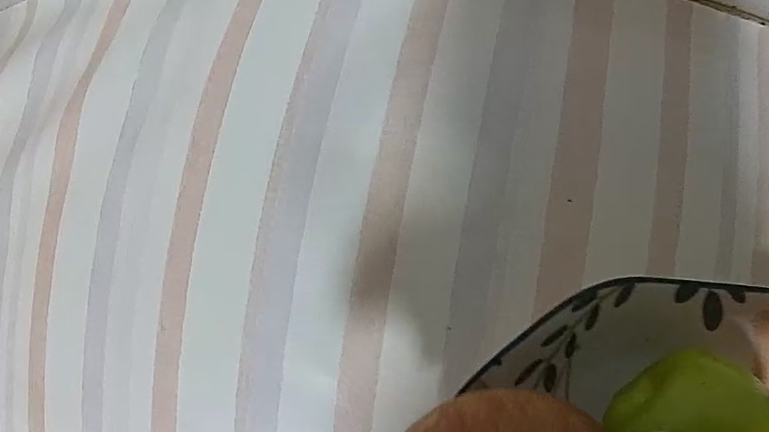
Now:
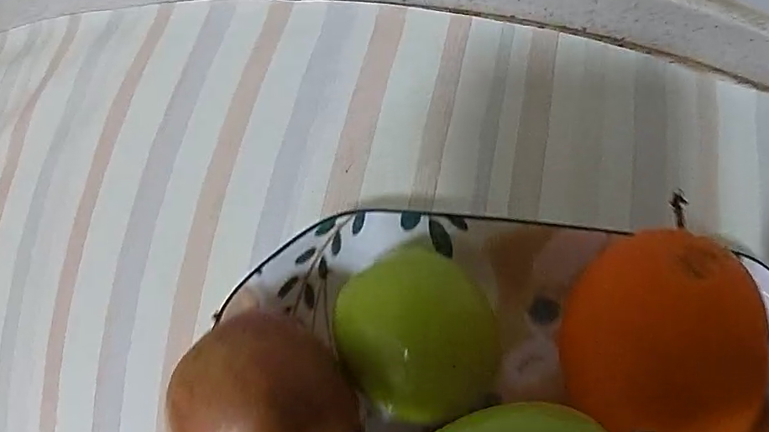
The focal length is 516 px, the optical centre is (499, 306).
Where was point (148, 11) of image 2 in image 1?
out of view
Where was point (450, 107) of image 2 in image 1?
[685, 123]
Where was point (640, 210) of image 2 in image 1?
out of view
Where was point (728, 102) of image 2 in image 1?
out of view
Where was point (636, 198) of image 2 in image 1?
out of view
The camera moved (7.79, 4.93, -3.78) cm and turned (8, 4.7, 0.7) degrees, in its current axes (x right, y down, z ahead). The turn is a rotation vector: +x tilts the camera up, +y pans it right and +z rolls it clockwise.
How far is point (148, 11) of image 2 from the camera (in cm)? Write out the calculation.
Same point in image 1: out of view, so can't triangulate
Depth by eye: about 21.5 cm
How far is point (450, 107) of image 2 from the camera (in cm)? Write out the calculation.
Same point in image 1: (685, 123)
Lens distortion: too large to triangulate
Depth by eye: about 23.0 cm
